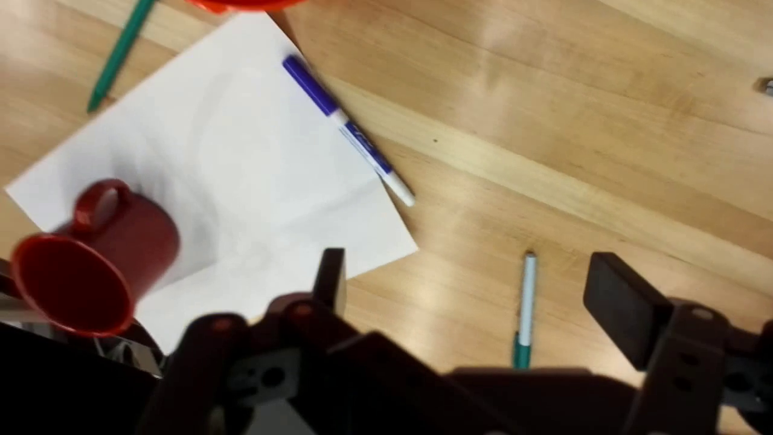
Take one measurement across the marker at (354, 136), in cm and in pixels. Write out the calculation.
Real size: about 13.7 cm
Edges: (287, 57), (412, 204)
Apparent size = sqrt((412 - 287)^2 + (204 - 57)^2) = 193 px
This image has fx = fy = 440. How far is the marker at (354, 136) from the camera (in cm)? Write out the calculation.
Depth = focal length * real size / apparent size = 440 * 13.7 / 193 = 31.2 cm
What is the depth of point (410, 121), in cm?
31.9
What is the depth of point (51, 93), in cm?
33.4
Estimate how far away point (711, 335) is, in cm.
10.5
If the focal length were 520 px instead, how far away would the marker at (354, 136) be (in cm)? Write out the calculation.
Depth = focal length * real size / apparent size = 520 * 13.7 / 193 = 36.9 cm
